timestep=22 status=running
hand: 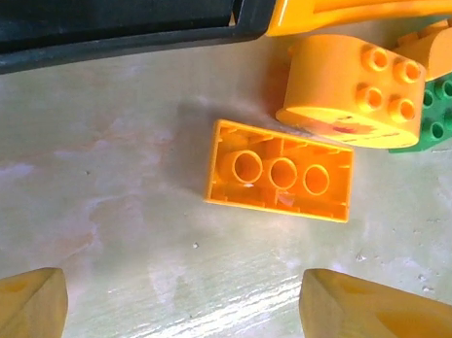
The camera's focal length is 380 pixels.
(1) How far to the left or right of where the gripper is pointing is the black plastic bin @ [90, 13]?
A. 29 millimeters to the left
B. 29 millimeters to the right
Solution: A
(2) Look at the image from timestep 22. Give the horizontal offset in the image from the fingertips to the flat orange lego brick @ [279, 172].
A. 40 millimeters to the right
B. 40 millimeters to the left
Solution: A
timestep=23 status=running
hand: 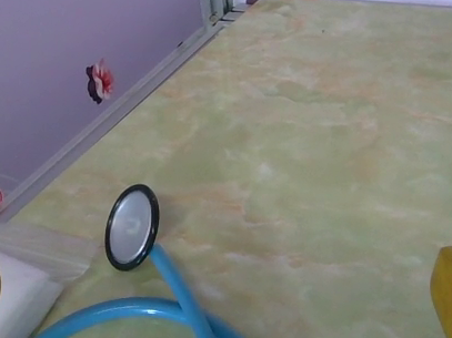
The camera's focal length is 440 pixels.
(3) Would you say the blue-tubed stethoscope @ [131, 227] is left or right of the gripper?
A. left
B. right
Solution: A
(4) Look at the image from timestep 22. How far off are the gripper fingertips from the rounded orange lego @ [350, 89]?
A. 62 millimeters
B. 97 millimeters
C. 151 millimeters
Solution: B
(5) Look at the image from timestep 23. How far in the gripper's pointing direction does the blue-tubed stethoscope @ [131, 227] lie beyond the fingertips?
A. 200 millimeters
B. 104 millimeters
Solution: B
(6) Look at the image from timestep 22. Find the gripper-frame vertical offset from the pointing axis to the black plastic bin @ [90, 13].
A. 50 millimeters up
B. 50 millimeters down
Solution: A
